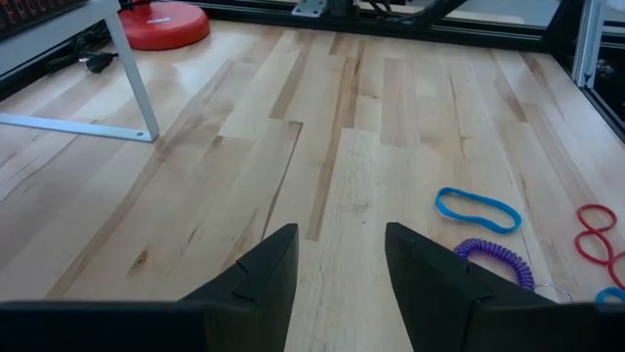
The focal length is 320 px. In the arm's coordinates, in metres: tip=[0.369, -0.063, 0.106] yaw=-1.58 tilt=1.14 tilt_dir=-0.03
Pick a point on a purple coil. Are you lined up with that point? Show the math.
Purple coil: pixel (472, 244)
Where the gripper would land if it went straight down: (323, 349)
Offset right in the image ≈ 0.118 m
Offset up in the image ≈ 0.076 m
Image right, in the arm's axes = (cos(yaw), sin(yaw)) = (cos(-1.58), sin(-1.58)) = (-0.009, -1.000)
Image up, in the arm's axes = (-sin(yaw), cos(yaw)) = (1.000, -0.009)
Move = offset right * image right + offset up * image up = 0.118 * (-0.009, -1.000) + 0.076 * (1.000, -0.009) = (0.075, -0.119) m
Target = tip + move = (0.369, -0.063) + (0.075, -0.119) = (0.444, -0.182) m
Distance to move = sqrt(0.075^2 + (-0.119)^2) = 0.141 m
Lined up (within 0.02 m)? 0.141 >= 0.02, so no
